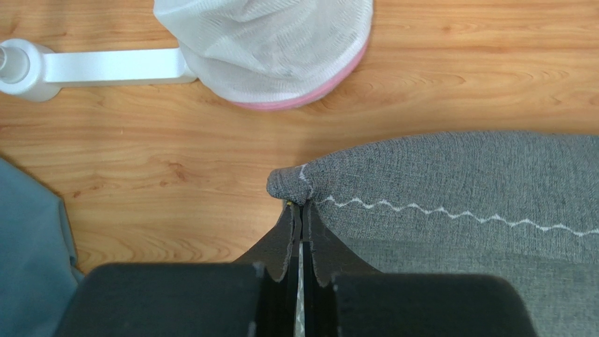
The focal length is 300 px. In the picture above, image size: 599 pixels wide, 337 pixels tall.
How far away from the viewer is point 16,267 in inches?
11.49

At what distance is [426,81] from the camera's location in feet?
0.968

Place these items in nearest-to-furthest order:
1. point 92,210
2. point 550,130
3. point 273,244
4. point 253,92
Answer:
point 273,244
point 253,92
point 550,130
point 92,210

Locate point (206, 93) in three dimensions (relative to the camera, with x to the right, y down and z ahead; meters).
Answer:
(-0.100, -0.080, 0.312)

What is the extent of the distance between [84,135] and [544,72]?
0.469 meters

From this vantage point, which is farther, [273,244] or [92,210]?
[92,210]

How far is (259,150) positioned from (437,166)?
0.567 feet

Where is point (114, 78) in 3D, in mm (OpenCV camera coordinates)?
(-191, -94, 303)

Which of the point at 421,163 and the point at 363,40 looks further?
the point at 363,40

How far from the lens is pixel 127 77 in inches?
11.89

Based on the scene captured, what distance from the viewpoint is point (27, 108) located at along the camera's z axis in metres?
0.328

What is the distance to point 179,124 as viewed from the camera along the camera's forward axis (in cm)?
31.3

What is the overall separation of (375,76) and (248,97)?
12.7cm

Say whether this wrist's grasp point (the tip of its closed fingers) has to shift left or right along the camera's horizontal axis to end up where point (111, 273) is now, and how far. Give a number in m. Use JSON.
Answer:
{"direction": "left", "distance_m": 0.020}

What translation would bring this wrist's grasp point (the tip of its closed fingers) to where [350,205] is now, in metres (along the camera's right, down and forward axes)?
(0.028, 0.001, 0.027)

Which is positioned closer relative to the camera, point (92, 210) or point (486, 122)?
point (486, 122)

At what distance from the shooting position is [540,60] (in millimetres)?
287

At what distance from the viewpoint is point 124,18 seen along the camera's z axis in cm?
32.2

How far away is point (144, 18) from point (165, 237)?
232 millimetres

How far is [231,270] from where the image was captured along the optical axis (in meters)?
0.033

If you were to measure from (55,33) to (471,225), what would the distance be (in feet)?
1.452

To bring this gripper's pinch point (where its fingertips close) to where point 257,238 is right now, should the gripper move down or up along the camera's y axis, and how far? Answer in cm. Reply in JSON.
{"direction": "down", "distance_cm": 4.8}

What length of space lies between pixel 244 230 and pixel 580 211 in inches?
10.56

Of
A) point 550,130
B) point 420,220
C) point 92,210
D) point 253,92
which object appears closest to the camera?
point 420,220

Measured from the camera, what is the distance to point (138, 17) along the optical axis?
0.321 metres

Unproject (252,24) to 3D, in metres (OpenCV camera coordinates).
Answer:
(-0.040, -0.115, 0.236)

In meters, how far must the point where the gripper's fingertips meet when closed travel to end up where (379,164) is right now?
0.062
